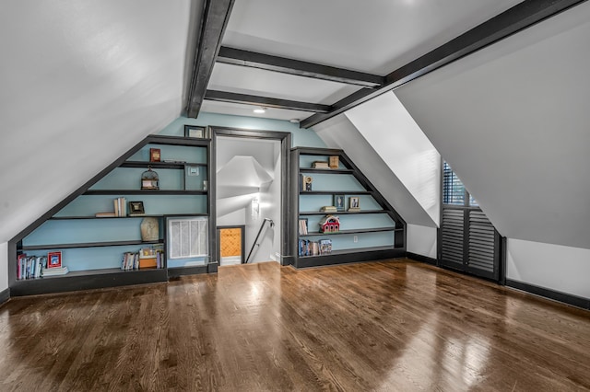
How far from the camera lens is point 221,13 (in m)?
1.89

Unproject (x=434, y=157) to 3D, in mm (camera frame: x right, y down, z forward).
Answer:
(2211, -606, 5141)

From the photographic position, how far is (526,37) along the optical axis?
2.18m

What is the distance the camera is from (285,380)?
216cm

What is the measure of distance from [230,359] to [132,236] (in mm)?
2701

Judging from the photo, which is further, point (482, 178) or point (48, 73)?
point (482, 178)

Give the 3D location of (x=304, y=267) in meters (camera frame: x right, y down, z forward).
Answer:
(0.15, 1.13, 5.14)

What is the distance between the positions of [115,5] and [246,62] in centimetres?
163

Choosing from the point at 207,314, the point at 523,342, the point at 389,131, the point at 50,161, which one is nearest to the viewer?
the point at 50,161

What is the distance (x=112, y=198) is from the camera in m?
4.31

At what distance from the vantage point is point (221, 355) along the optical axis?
247 cm

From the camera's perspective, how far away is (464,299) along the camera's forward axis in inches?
146

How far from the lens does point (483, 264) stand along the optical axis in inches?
175

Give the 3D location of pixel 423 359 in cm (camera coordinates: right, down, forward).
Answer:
(96, 122, 243)

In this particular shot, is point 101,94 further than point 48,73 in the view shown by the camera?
Yes

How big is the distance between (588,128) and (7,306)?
5.57 metres

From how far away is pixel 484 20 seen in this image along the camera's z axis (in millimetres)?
2248

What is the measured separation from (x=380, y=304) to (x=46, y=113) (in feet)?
10.9

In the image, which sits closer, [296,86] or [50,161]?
[50,161]

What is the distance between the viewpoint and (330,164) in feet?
17.9

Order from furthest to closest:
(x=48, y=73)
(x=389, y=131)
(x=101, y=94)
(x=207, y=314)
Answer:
(x=389, y=131), (x=207, y=314), (x=101, y=94), (x=48, y=73)

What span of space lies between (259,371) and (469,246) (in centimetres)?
367

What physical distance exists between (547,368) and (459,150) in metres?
2.08
